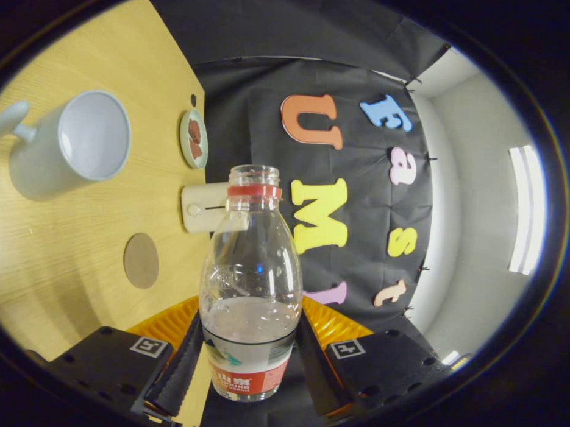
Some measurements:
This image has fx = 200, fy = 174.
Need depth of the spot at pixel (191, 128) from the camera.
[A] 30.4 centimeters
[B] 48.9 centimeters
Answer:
B
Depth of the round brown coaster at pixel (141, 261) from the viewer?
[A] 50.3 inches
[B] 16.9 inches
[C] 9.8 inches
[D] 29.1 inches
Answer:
C
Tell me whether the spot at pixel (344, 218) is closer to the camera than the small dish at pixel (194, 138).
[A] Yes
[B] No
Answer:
B
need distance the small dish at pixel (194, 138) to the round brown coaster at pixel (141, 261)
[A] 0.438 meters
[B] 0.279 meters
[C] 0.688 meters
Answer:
A
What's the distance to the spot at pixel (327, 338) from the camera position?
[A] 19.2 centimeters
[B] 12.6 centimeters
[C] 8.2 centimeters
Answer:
C
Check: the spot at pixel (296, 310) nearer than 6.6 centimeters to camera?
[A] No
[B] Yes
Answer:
A
